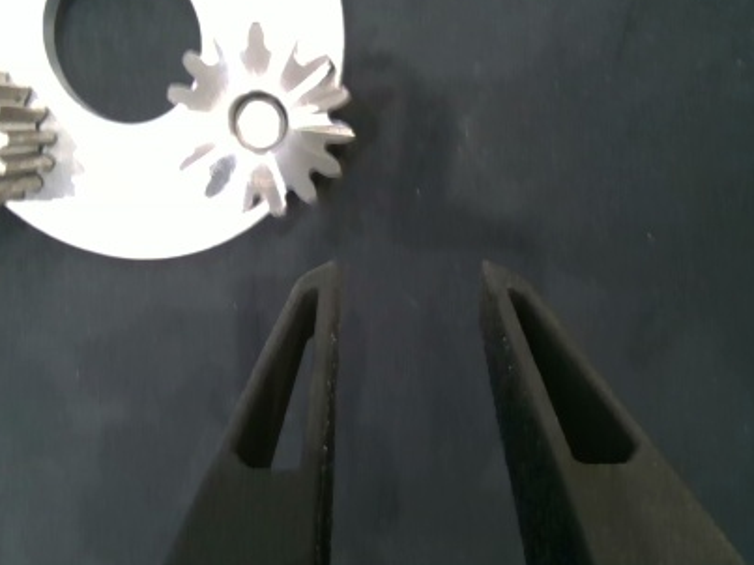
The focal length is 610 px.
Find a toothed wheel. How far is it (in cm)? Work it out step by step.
Location: (261, 96)
Endpoints: (178, 84), (334, 157)
Apparent span = sqrt((334 - 178)**2 + (157 - 84)**2) = 172 px
True span ~ 4.5 cm
Distance = focal length * true span / apparent span = 610 * 4.5 / 172 = 16.0 cm
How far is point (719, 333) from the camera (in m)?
0.208
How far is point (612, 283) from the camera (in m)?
0.205
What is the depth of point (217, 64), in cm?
15.9
